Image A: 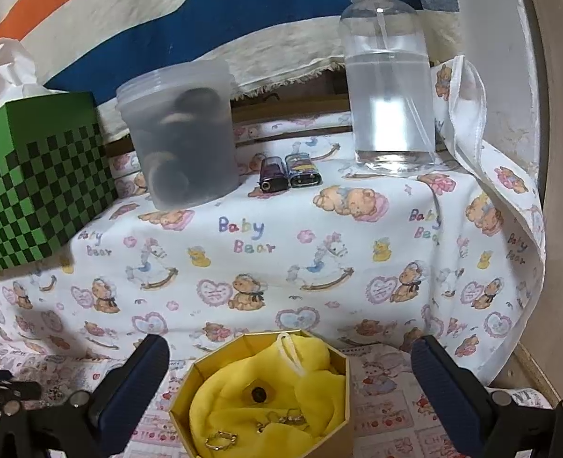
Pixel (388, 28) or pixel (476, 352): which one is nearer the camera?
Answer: Pixel (388, 28).
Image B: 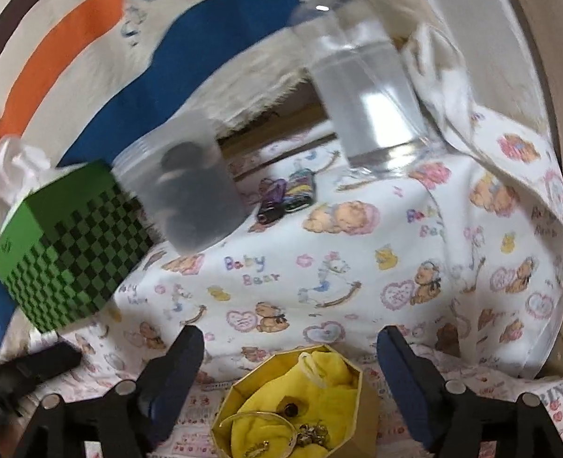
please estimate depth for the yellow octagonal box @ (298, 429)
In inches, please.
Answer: Around 6.8 in.
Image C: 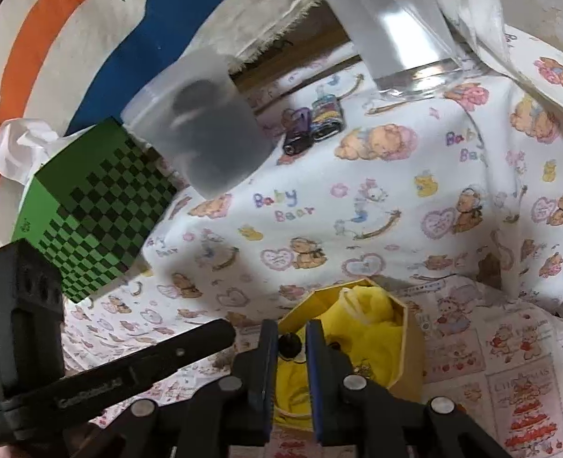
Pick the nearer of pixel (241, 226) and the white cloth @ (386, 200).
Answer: The white cloth @ (386, 200).
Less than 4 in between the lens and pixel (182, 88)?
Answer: No.
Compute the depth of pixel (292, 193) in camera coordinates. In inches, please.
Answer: Around 7.4 in.
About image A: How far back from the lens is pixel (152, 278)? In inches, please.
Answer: Around 8.3 in.
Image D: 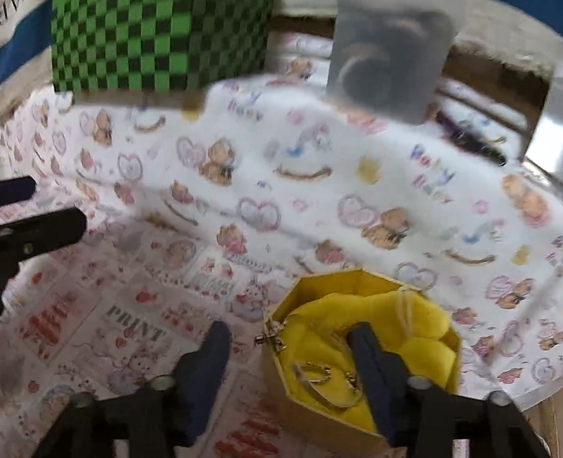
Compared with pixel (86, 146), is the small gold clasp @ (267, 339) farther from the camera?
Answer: No.
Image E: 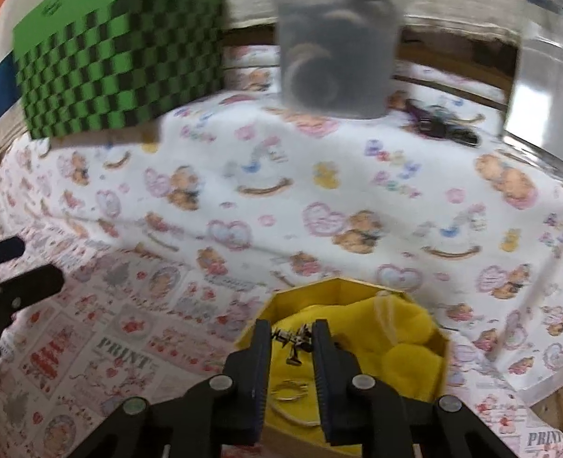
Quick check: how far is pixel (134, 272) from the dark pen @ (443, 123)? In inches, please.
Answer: Around 11.2 in.
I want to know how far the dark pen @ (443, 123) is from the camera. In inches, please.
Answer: Around 6.0 in.
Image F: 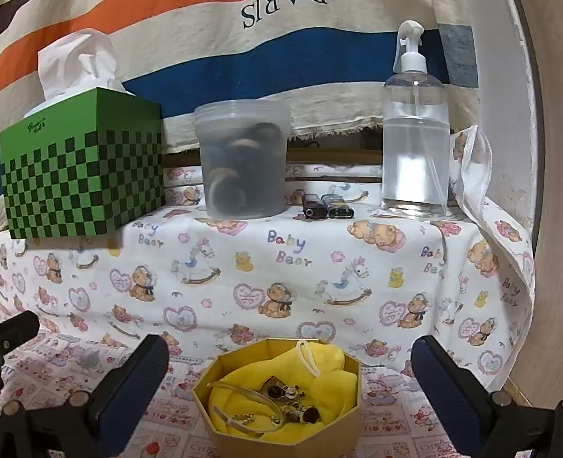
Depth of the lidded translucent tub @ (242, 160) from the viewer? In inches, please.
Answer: Around 9.5 in.
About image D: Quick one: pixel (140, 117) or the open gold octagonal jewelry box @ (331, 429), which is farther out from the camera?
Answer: Pixel (140, 117).
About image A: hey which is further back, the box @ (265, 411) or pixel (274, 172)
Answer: Pixel (274, 172).
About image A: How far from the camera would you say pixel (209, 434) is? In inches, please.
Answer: Around 5.8 in.
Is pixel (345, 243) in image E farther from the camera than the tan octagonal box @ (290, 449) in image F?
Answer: Yes.
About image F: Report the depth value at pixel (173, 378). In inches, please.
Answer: Around 9.2 in.
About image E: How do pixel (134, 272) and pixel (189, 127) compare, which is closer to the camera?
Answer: Pixel (189, 127).
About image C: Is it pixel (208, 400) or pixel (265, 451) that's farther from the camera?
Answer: Pixel (265, 451).
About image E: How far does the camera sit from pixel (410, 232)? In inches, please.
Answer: Around 6.6 in.
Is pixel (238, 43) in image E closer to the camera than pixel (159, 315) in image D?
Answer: No.
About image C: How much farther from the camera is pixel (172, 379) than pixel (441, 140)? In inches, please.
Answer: Around 6.4 in.
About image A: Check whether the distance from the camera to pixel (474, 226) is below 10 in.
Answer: Yes.
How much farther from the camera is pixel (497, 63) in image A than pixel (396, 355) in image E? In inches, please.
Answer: 0.9 in.
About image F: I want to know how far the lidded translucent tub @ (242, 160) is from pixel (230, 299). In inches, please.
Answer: Around 4.9 in.
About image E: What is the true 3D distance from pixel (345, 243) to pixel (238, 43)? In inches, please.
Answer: Around 8.6 in.
